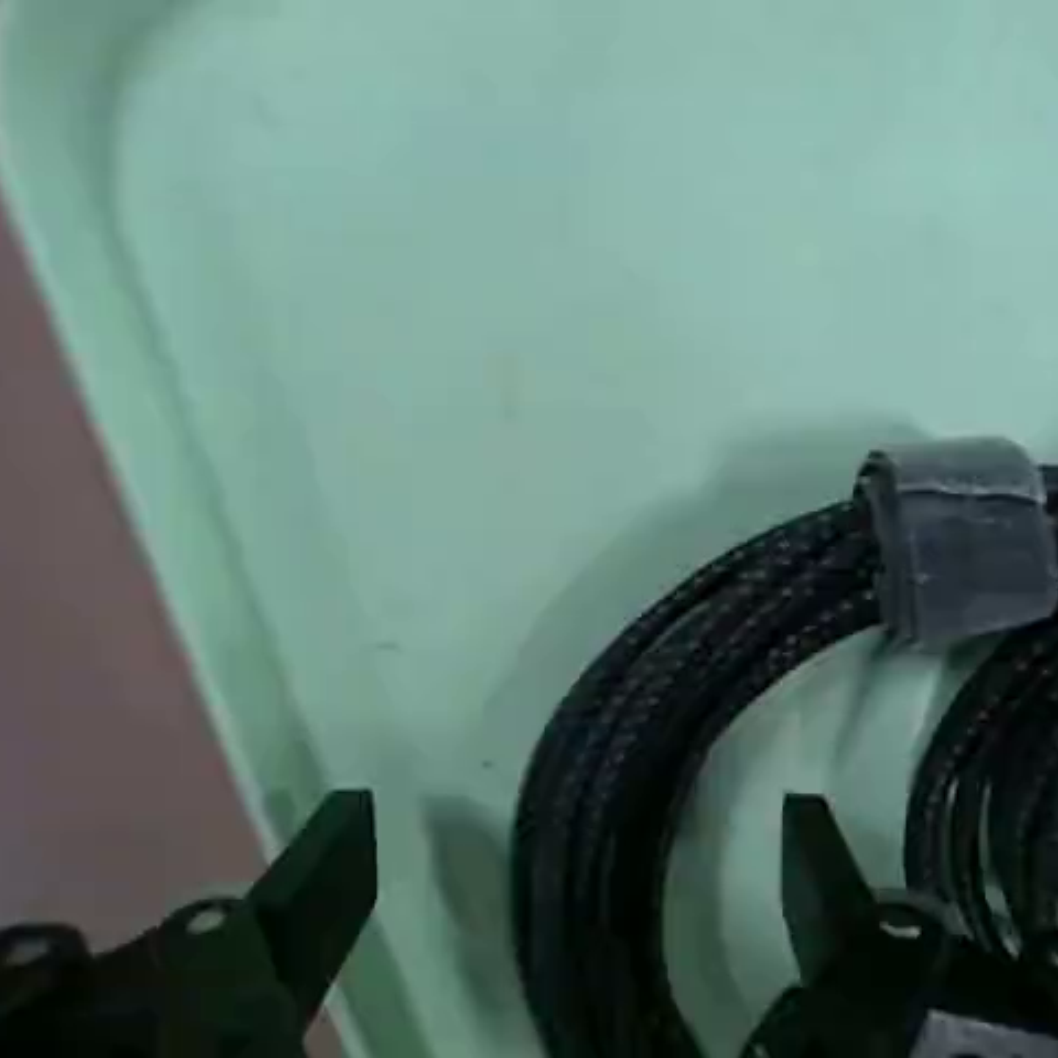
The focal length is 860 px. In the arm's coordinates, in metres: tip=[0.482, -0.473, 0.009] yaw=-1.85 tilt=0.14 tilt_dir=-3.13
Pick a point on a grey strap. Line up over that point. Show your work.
Grey strap: pixel (957, 541)
Going straight down, the gripper lands at: (582, 818)
Offset right in the picture ≈ 0.055 m
Offset up in the picture ≈ 0.057 m
Picture right, in the arm's axes = (cos(yaw), sin(yaw)) = (cos(-1.85), sin(-1.85)) = (-0.276, -0.961)
Picture up, in the arm's axes = (-sin(yaw), cos(yaw)) = (0.961, -0.276)
Move = offset right · picture right + offset up · picture up = 0.055 · (-0.276, -0.961) + 0.057 · (0.961, -0.276) = (0.040, -0.069) m
New position = tip + move = (0.482, -0.473) + (0.040, -0.069) = (0.522, -0.542) m
Length of the move = √(0.040² + (-0.069)²) = 0.080 m
Lined up before moving (within 0.02 m)? 0.080 ≥ 0.02, so no
